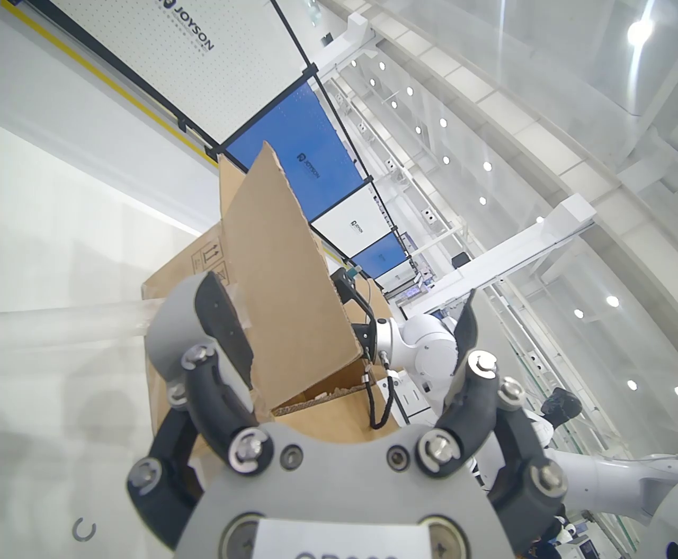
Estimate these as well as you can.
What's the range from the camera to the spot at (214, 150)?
About 2.17 meters

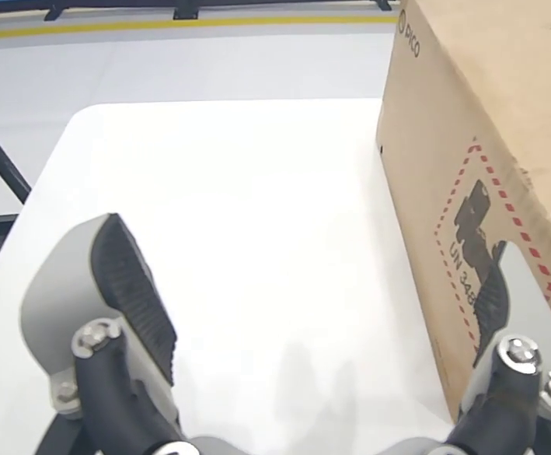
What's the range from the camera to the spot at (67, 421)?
About 0.09 meters

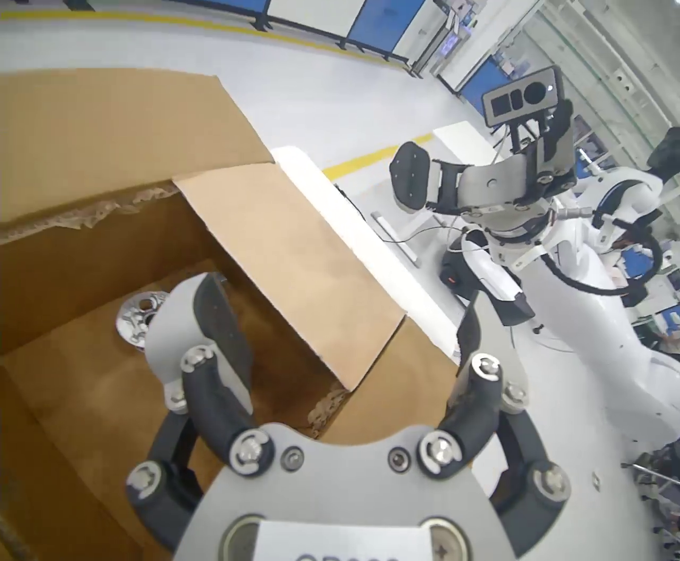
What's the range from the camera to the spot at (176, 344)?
About 0.08 meters

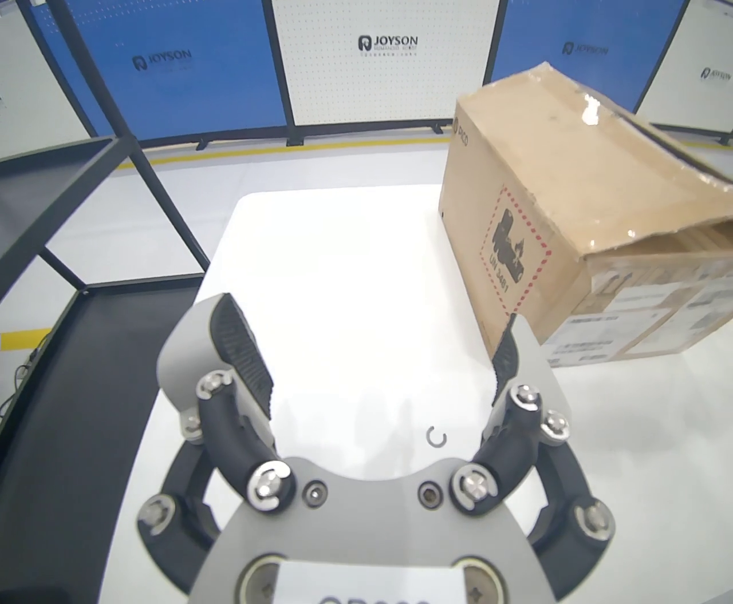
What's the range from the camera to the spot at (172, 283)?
About 0.69 meters

